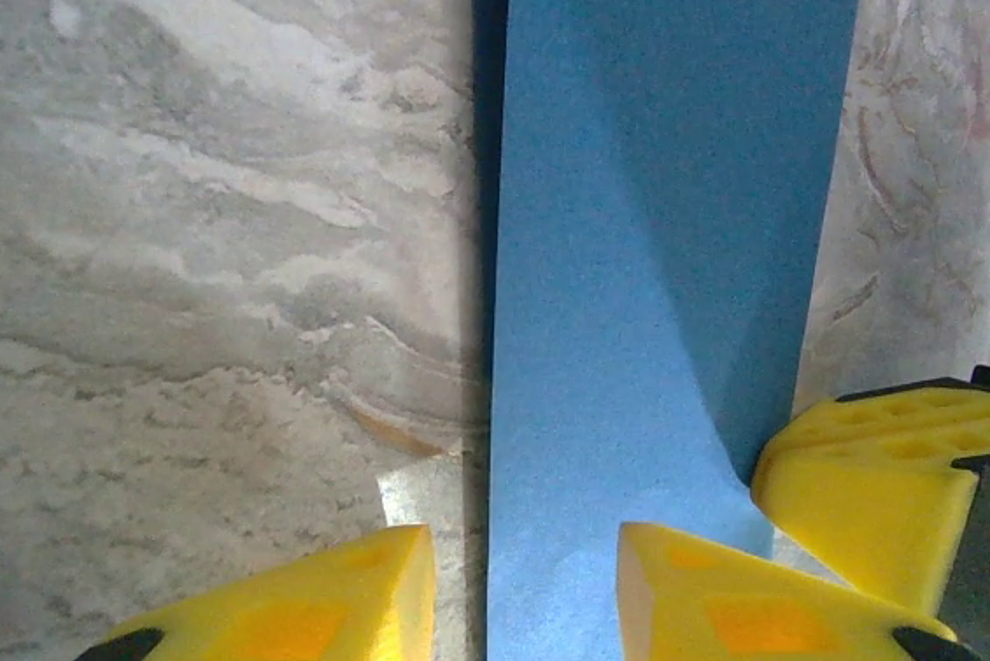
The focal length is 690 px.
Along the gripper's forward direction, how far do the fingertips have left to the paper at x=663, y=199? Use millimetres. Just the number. 43
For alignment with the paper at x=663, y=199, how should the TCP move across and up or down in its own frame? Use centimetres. right 2.3, up 3.8
